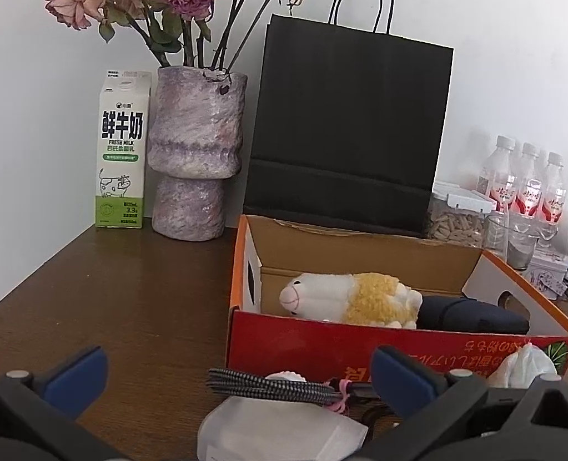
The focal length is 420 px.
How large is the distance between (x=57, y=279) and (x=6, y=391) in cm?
38.1

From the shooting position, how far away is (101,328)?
337mm

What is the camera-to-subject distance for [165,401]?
268mm

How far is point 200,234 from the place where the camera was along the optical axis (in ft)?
1.878

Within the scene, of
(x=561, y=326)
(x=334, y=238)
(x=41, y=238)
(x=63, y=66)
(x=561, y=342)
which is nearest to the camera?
(x=561, y=342)

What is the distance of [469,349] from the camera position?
291mm

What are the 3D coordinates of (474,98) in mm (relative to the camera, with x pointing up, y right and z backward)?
(220, 323, -618)

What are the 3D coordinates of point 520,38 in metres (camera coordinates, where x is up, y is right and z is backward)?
(0.335, 0.420, -0.582)

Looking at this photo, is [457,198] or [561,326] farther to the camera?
[457,198]

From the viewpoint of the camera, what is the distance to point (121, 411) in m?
0.248

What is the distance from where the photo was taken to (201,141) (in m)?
0.513

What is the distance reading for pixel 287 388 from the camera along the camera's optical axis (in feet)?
0.717

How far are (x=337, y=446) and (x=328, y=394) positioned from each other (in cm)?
3.5

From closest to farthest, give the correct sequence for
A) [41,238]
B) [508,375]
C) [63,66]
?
1. [508,375]
2. [63,66]
3. [41,238]

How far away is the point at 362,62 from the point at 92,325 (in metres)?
0.446

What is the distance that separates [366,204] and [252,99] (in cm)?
22.7

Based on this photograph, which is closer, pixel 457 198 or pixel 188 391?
pixel 188 391

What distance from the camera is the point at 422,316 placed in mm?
407

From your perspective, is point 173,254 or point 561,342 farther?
point 173,254

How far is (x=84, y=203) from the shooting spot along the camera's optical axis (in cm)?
66.4

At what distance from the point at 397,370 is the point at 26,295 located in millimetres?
382

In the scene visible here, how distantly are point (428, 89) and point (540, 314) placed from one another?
31.2 centimetres

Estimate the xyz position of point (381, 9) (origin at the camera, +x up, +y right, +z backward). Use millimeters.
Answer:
(338, 156, -562)
